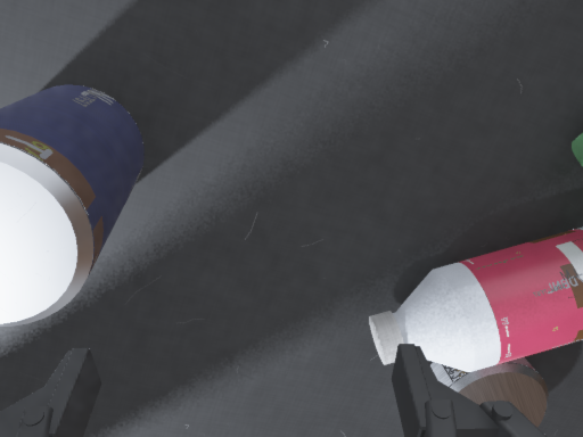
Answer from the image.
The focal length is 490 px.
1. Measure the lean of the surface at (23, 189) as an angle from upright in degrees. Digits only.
90
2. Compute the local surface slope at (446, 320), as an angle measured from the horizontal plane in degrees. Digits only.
49
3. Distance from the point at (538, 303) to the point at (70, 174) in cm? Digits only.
24
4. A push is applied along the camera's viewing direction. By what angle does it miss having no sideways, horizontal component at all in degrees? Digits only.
24
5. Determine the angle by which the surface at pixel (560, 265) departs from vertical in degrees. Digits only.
29
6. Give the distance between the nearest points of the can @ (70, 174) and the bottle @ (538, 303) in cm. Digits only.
16
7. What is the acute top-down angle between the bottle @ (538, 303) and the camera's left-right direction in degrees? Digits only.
14
